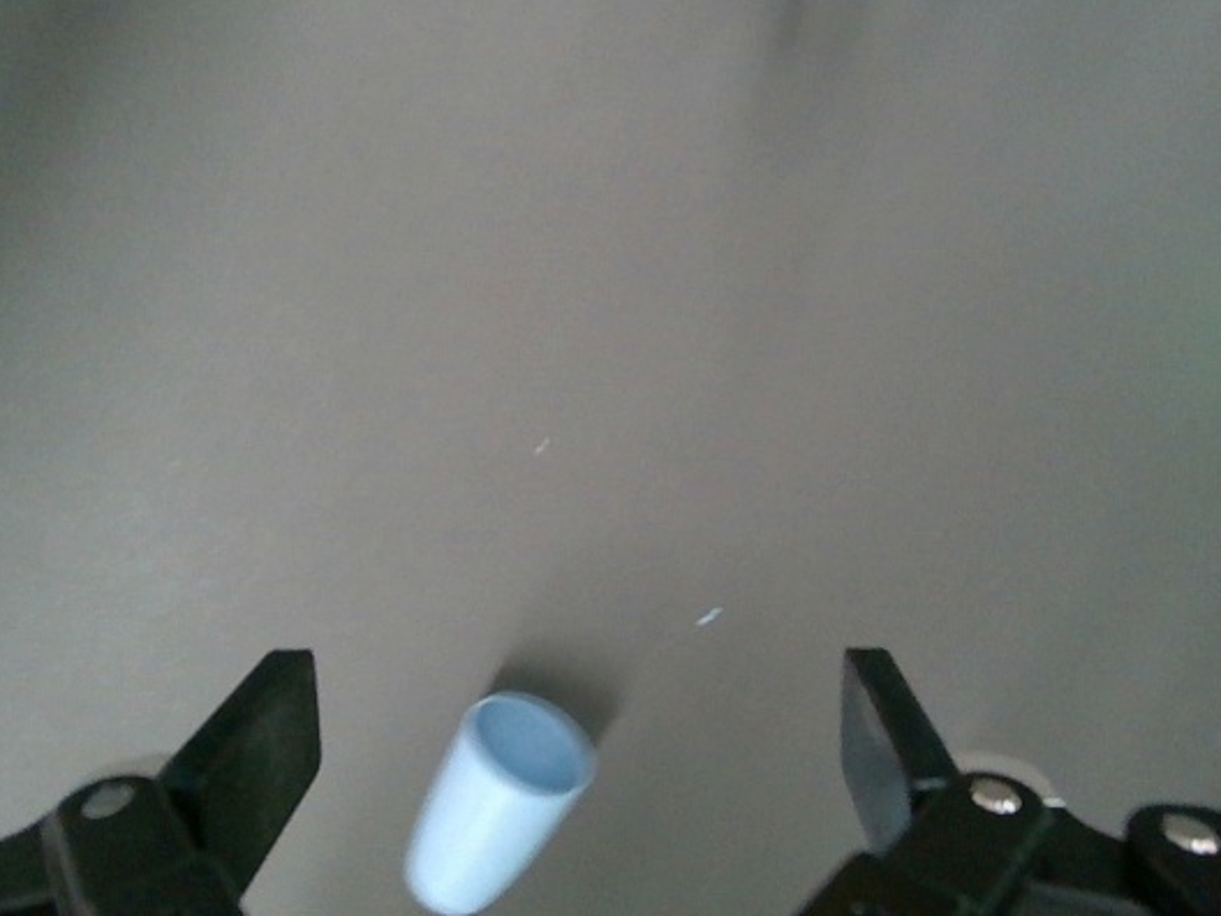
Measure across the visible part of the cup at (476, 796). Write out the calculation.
Physical span ~ 7.1 cm
Endpoints: (439, 769), (542, 844)
Span in the image = sqrt((542 - 439)**2 + (844 - 769)**2) = 127 px
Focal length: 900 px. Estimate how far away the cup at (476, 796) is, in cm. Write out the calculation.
Distance = focal length * physical span / span in the image = 900 * 7.1 / 127 = 50.3 cm
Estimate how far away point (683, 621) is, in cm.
55.9
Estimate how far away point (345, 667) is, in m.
0.54
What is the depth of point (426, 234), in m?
0.50
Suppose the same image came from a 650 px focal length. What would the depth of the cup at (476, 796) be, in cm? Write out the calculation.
Distance = focal length * physical span / span in the image = 650 * 7.1 / 127 = 36.3 cm
